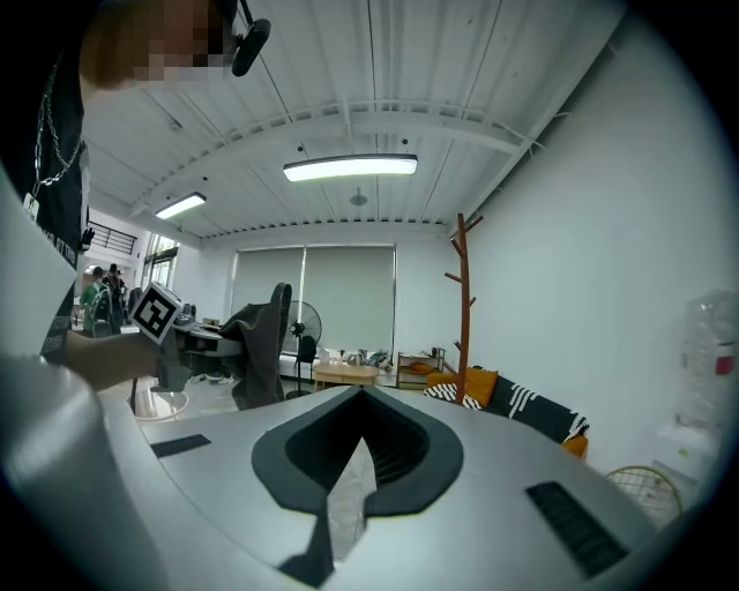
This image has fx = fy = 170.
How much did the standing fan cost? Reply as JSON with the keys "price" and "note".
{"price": null, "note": "The price of the fan can't be told from the photo."}
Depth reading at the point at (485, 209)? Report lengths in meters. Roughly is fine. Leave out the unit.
1.9
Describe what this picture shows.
A fisheye view of a bright indoor room with a white ceiling and walls, a person close to the camera on the left, desks and a fan further back, a wooden coat stand and an orange seat with a black and white cover, and part of a grey device with a dark opening in the foreground.
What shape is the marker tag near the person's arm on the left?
The marker tag is square.
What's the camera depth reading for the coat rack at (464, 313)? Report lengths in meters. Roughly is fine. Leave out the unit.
0.6
